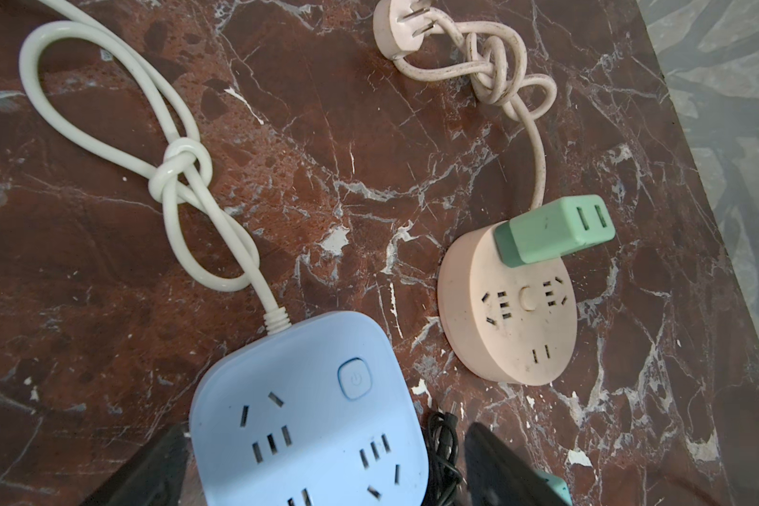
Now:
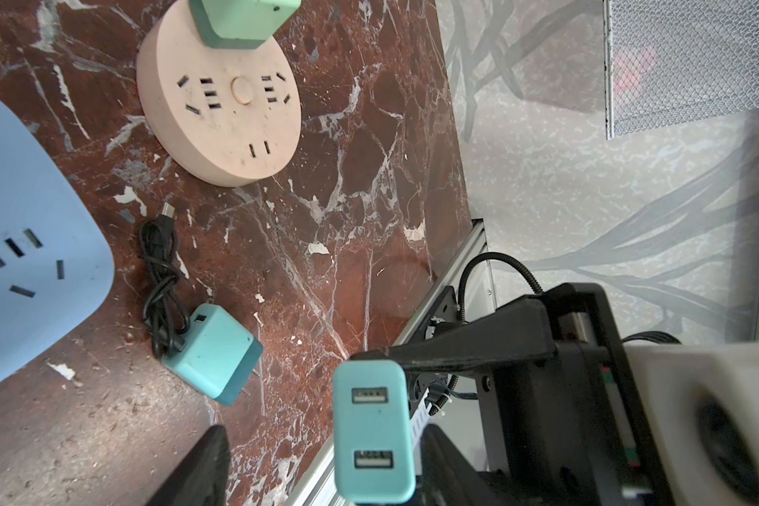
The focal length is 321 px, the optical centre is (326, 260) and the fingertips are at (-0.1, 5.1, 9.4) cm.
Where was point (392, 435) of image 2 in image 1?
out of view
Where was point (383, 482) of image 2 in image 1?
out of view
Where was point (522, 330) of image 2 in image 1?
out of view
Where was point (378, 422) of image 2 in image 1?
out of view
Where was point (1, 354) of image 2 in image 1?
out of view
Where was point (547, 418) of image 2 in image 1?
out of view
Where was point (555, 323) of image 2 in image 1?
out of view
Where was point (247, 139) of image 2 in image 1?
[531, 345]
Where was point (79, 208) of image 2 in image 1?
[413, 416]
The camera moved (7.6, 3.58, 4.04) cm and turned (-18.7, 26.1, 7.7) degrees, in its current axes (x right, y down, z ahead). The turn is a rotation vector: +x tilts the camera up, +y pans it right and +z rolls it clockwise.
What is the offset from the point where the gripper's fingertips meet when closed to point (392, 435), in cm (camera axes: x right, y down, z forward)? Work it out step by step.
Match in image 1: out of view, so can't triangulate
Estimated depth ~ 10.5 cm
Right of the camera ~ 2.2 cm
Down from the camera ~ 5.4 cm
From the fingertips = (right, down, depth) - fingertips = (2.2, 5.4, 10.5) - (-0.1, 5.1, 9.4) = (2.3, 0.3, 1.1) cm
Would the fingertips close on that exact spot? maybe
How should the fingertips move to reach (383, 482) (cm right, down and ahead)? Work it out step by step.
Match in image 1: out of view, so can't triangulate
Estimated depth ~ 10.0 cm
Right of the camera ~ 1.8 cm
Down from the camera ~ 6.5 cm
From the fingertips = (right, down, depth) - fingertips = (1.8, 6.5, 10.0) - (-0.1, 5.1, 9.4) = (1.9, 1.4, 0.6) cm
Would the fingertips close on that exact spot? maybe
